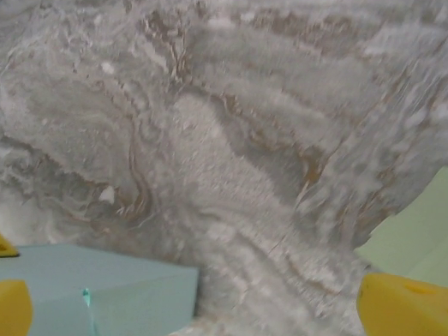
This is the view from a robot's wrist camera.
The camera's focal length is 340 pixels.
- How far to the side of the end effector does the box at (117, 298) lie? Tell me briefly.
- It comes to 1.6 in to the left.
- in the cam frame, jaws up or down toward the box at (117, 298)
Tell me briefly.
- It's down.
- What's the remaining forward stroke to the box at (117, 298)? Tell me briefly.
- About 2.4 in, forward only.
